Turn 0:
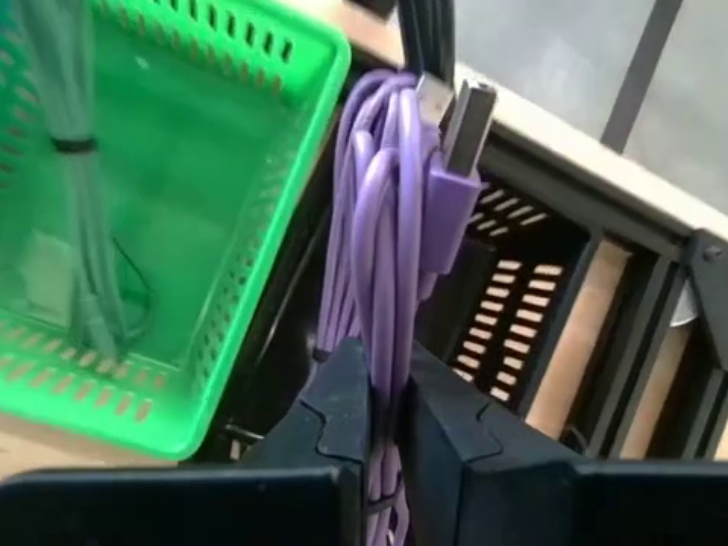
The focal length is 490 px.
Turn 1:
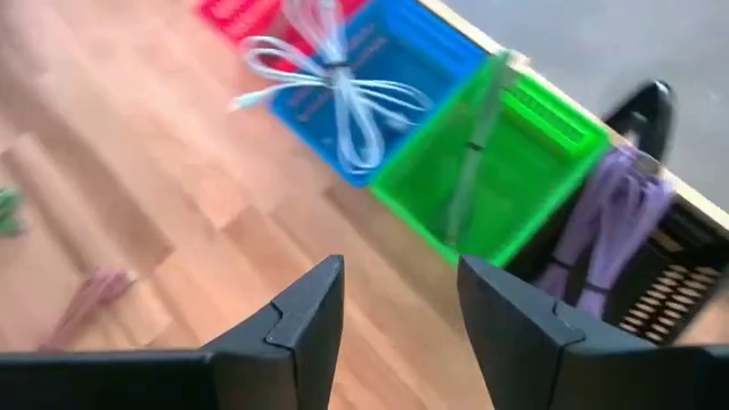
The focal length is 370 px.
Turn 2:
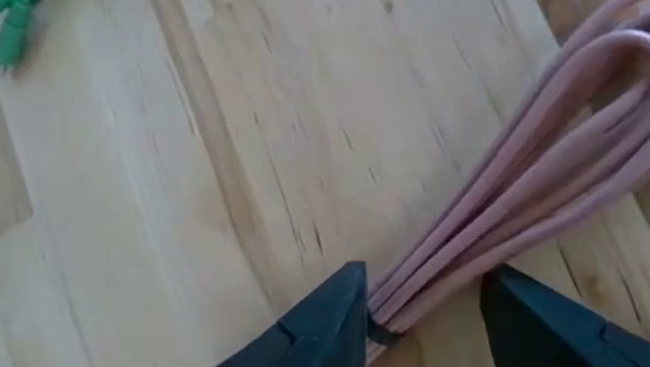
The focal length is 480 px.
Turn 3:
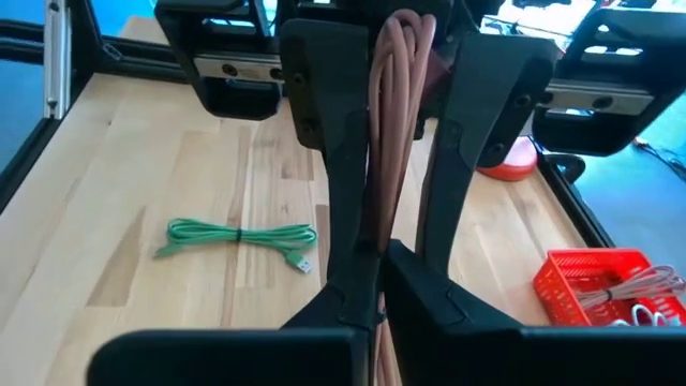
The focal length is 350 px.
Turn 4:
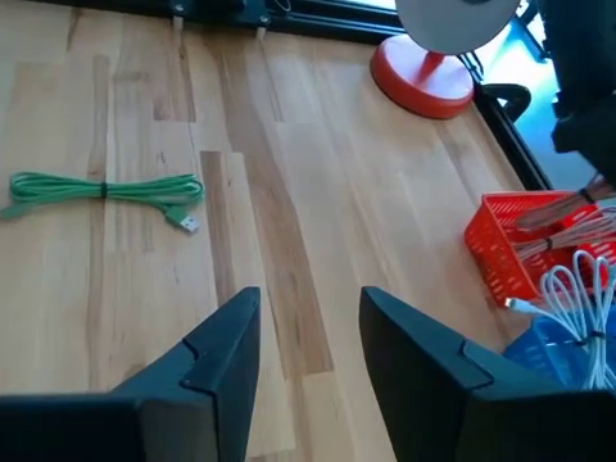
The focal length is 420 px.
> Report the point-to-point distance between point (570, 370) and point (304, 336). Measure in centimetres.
approx 24.4 centimeters
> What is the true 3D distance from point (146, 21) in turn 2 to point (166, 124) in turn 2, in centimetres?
It comes to 2.7 centimeters.
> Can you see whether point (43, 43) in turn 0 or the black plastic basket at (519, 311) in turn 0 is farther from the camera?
The black plastic basket at (519, 311) in turn 0 is further away.
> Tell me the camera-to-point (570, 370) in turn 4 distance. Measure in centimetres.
The depth is 38.8 centimeters.
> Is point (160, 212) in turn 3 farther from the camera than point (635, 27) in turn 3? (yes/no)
yes
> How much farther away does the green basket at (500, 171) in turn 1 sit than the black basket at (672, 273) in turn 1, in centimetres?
About 6.5 centimeters further away.
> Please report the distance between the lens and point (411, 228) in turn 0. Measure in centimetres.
Roughly 8.1 centimeters.
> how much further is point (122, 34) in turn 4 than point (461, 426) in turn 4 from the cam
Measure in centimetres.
by 41.2 centimeters
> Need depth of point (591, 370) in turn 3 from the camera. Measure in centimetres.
3.6 centimeters or so.
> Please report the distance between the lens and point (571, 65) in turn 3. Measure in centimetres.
Close to 12.6 centimeters.
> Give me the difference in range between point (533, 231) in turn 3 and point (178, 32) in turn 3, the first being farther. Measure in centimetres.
Point (533, 231) in turn 3 is 38.6 centimeters farther back.
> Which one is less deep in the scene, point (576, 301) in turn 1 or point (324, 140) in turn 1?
The nearer one is point (576, 301) in turn 1.
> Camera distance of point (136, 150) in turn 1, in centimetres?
Somewhere near 38.0 centimeters.
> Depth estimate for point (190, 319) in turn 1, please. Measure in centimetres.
About 33.7 centimeters.
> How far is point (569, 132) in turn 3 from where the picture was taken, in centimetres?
Roughly 14.8 centimeters from the viewpoint.
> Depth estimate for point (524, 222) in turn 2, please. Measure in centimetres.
About 8.3 centimeters.
